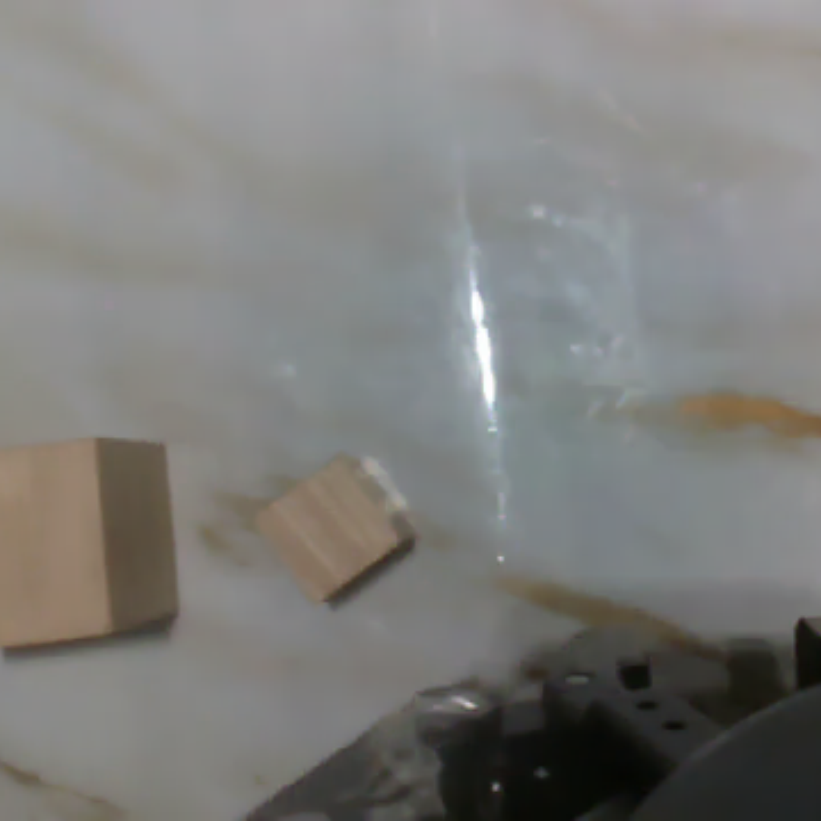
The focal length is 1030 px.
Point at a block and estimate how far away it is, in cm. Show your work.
Pixel: (39, 521)
Endpoints: (30, 448), (52, 641)
Span in pixels = √((52 - 30)² + (641 - 448)²) = 194 px
Real span ≈ 4.8 cm
Distance from the camera = focal length · real span / span in pixels = 1030 · 4.8 / 194 = 25.5 cm
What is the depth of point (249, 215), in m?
0.31
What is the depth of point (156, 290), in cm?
31.0
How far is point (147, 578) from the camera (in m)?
0.28
